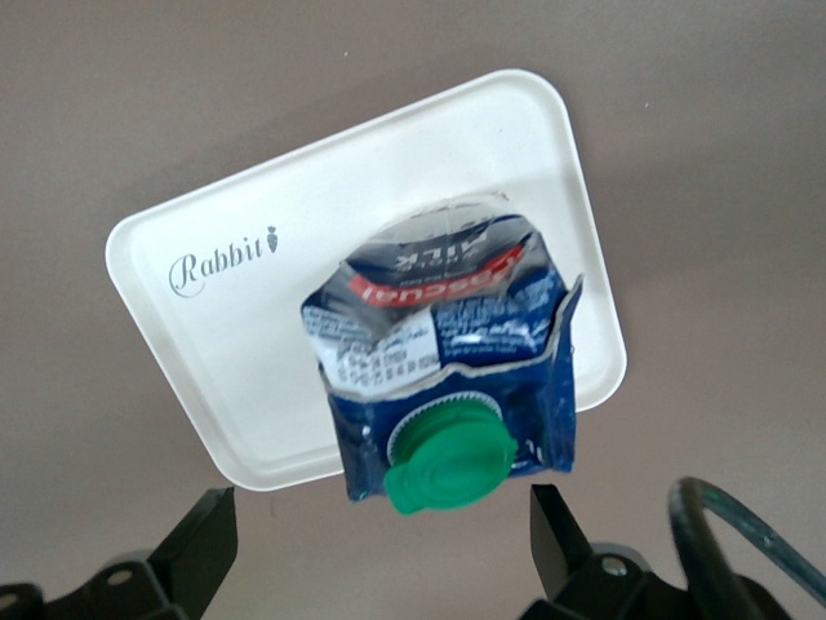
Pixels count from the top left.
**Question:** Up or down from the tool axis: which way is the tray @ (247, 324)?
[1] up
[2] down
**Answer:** [1] up

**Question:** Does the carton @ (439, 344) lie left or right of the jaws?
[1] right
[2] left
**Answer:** [1] right

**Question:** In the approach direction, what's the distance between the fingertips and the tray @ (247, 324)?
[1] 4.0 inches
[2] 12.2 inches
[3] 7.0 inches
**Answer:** [3] 7.0 inches

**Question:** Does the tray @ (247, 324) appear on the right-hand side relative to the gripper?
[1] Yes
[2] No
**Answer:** [2] No

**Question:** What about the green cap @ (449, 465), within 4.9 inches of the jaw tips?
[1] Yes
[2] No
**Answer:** [1] Yes

